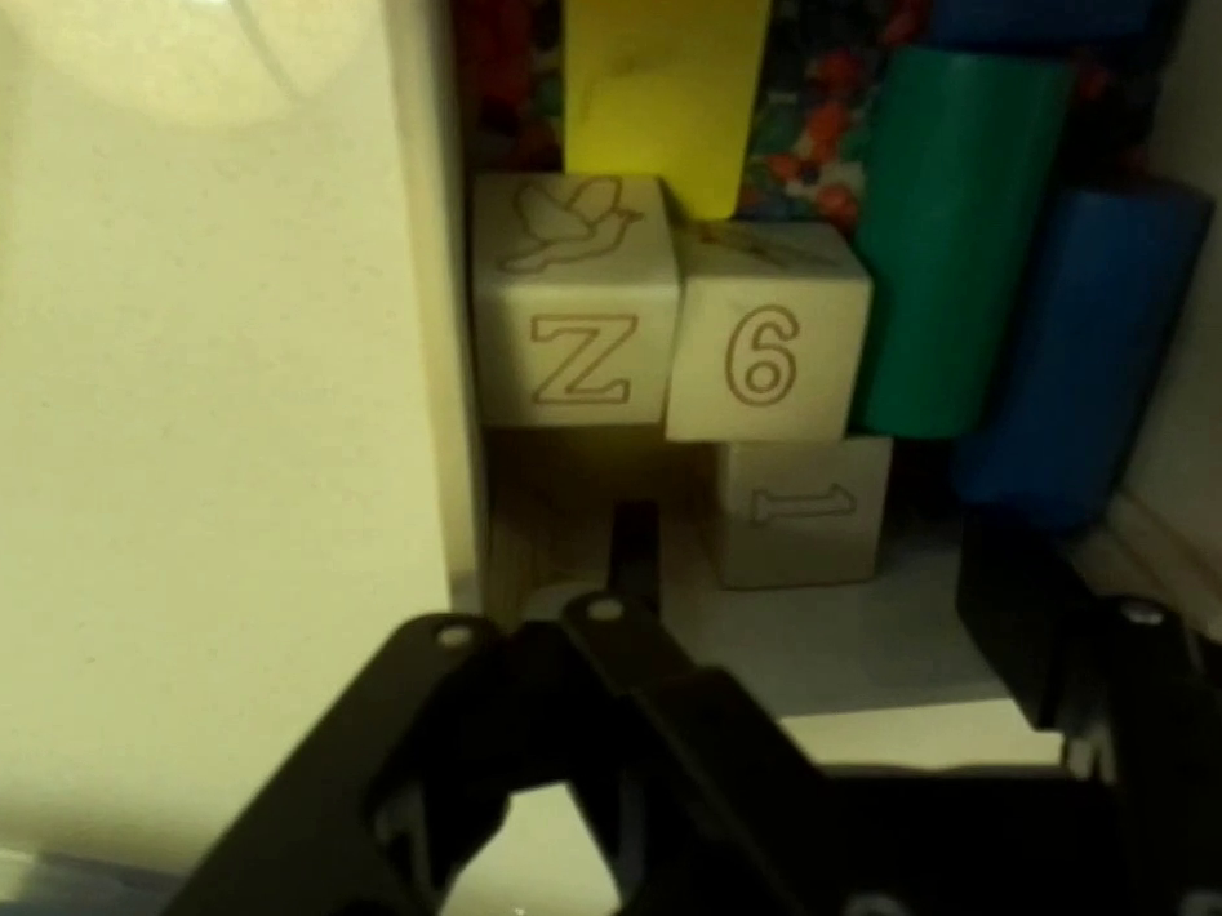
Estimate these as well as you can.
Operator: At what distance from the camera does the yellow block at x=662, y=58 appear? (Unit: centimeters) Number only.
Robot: 14.3
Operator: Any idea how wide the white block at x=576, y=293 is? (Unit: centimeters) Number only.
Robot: 2.8
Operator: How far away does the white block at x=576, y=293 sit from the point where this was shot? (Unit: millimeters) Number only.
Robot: 131
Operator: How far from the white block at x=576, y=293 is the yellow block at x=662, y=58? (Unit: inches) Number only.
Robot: 1.6
